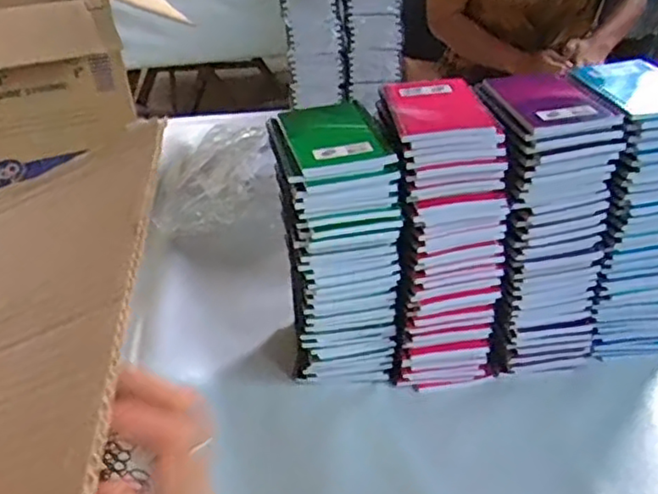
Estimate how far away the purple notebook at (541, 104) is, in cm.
60.1
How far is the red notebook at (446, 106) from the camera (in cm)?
60.7
